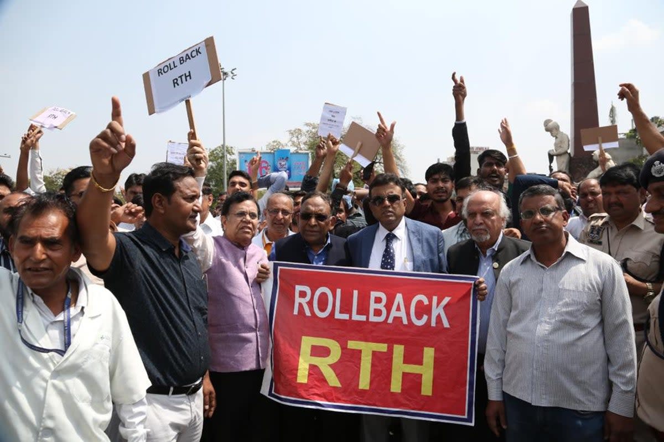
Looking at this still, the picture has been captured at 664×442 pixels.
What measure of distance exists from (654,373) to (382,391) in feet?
6.22

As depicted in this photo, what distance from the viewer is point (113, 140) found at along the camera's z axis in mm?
2441

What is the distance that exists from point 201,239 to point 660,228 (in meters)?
2.87

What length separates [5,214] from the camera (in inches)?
150

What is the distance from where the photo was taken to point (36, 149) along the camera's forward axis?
6312mm

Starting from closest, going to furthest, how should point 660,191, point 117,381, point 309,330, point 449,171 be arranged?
1. point 117,381
2. point 660,191
3. point 309,330
4. point 449,171

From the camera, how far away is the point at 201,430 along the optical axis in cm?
333

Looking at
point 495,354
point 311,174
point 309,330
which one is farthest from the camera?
point 311,174

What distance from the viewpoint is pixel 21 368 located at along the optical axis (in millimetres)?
2223

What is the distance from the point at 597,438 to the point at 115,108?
3.28 m

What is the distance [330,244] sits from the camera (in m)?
4.63

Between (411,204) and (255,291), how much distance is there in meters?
2.18

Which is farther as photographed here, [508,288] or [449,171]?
[449,171]

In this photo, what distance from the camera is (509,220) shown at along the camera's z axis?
16.9 ft

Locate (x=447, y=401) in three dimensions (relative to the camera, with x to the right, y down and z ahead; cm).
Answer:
(87, 136, 396)

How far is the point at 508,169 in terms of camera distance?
6449 mm

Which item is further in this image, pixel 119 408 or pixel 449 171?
pixel 449 171

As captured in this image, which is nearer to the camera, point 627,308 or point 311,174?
point 627,308

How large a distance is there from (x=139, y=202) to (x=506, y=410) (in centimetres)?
414

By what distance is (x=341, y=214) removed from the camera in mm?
7227

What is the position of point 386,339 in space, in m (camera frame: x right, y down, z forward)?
(0.43, 0.93, 4.14)

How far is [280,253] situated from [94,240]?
2.18 meters

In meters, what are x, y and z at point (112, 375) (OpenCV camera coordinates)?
(-1.02, 0.72, 2.46)
